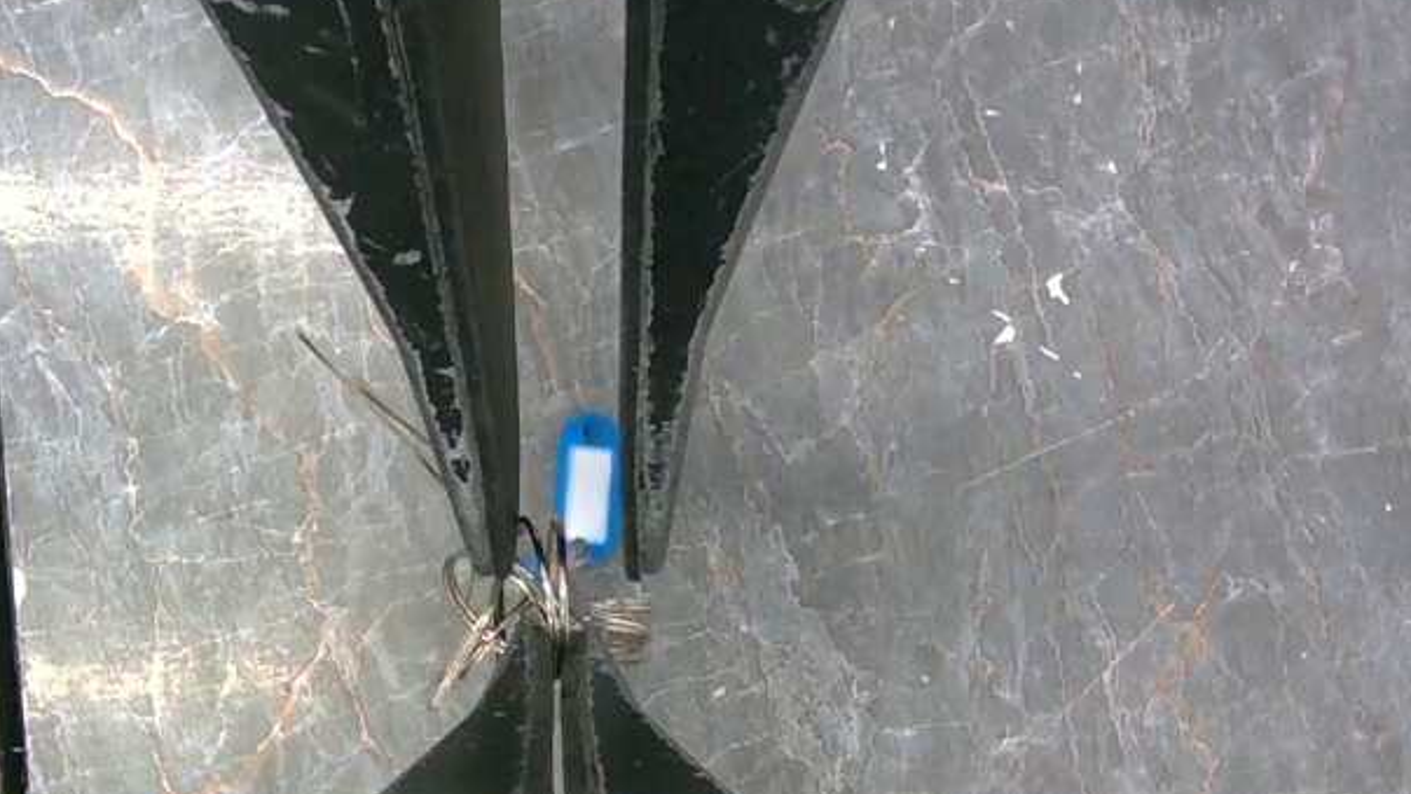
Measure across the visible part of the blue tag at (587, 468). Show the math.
Physical size ~ 4.7 cm
Edge pixels: (587, 413), (587, 560)
Size in the image = 560 - 413 = 147 px
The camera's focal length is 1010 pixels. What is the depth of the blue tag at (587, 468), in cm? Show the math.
Distance = focal length * physical size / size in the image = 1010 * 4.7 / 147 = 32.3 cm
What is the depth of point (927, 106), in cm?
33.9
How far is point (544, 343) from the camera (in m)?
0.328
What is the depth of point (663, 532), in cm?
12.9
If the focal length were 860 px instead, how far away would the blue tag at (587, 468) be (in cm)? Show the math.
Distance = focal length * physical size / size in the image = 860 * 4.7 / 147 = 27.5 cm
